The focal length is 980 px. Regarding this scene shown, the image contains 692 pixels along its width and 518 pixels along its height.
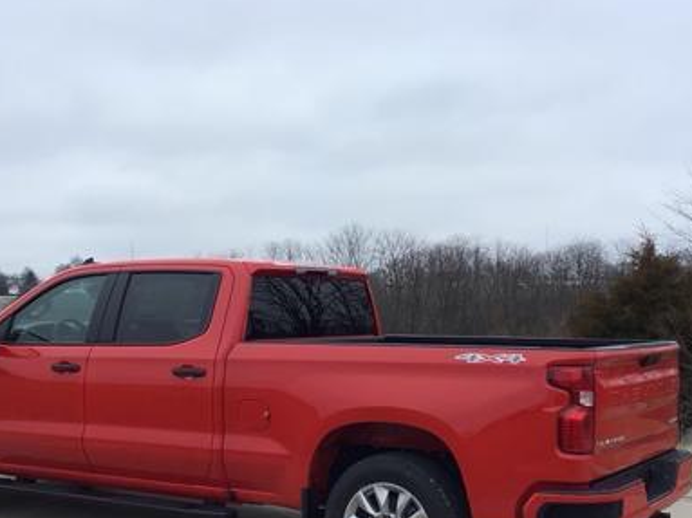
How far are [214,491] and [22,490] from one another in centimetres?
153

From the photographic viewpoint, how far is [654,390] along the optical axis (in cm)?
558

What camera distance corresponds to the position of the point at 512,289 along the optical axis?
1714 inches

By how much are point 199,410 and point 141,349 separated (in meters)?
0.62

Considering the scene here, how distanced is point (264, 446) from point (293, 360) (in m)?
0.53

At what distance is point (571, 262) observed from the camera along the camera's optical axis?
4371cm

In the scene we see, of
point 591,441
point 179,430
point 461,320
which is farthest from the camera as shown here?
point 461,320

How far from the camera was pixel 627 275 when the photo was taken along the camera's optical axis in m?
21.0

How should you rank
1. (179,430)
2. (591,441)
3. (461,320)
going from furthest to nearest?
(461,320), (179,430), (591,441)

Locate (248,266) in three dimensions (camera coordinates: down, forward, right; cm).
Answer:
(5, 609, -61)

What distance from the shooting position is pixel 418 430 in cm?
519

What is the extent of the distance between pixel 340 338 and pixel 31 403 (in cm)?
211

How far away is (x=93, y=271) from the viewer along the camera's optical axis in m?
6.56

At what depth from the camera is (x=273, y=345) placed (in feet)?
18.4

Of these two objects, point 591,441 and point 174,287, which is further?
point 174,287

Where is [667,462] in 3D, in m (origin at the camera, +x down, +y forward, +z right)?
(1.17, 5.69, 1.84)

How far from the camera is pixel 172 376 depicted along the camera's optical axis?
5.83m

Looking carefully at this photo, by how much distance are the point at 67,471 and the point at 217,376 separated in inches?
56.0

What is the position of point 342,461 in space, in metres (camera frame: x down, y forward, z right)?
(1.15, 5.57, -0.02)

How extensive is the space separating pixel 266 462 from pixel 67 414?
1.55 m

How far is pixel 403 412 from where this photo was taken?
5054 mm

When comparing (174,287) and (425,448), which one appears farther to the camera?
(174,287)

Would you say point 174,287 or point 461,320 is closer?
point 174,287
